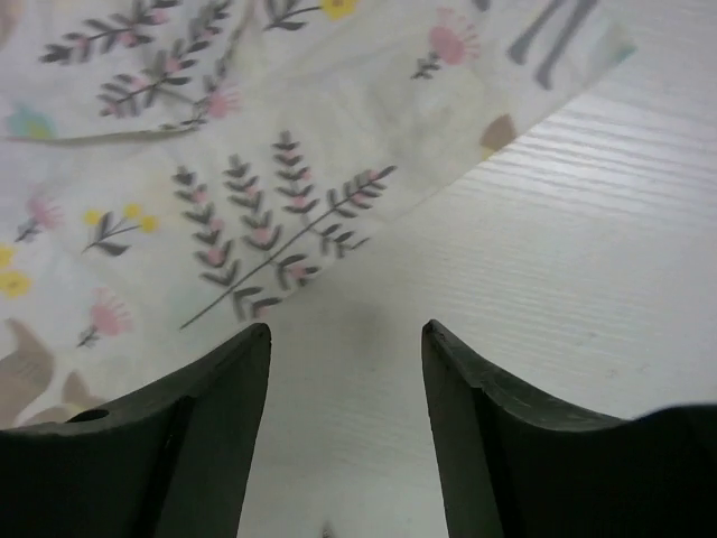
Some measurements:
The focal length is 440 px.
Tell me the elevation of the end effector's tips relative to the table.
0.042 meters

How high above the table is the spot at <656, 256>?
0.000 meters

